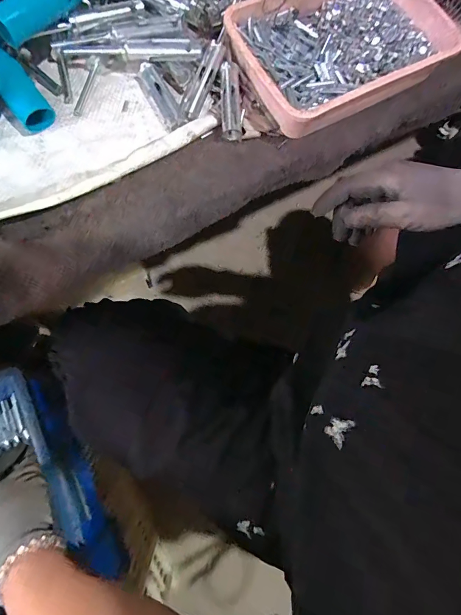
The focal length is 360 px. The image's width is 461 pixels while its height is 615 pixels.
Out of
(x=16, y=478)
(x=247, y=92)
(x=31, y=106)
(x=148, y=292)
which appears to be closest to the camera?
(x=31, y=106)

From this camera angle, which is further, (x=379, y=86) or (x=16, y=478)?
(x=16, y=478)

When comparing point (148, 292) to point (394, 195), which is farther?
point (148, 292)

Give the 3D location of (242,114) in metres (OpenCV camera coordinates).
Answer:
(0.012, -0.191, 0.326)

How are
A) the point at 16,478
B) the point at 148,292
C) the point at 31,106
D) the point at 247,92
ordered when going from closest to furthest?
the point at 31,106, the point at 247,92, the point at 16,478, the point at 148,292

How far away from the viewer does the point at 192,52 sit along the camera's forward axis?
1.025 ft

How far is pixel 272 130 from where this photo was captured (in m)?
0.329

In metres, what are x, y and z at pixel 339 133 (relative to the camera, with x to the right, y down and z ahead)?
(0.108, -0.177, 0.339)

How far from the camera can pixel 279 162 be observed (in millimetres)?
329

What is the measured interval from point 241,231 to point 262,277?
0.432ft

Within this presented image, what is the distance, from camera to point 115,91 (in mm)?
328

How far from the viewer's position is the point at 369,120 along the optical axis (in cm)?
34.7

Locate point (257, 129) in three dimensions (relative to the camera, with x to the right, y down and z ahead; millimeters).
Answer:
(26, -175, 326)

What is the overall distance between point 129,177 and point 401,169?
0.253 meters

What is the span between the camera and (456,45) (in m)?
0.319

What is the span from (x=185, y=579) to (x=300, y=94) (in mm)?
864

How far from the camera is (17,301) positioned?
0.291 meters

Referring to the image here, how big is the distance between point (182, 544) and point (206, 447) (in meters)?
0.559

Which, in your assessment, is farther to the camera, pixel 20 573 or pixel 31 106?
pixel 20 573

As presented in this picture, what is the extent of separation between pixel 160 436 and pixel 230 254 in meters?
0.584

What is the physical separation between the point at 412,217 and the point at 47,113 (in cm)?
34.8

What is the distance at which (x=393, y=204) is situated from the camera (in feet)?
1.080

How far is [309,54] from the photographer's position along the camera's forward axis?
0.323 meters
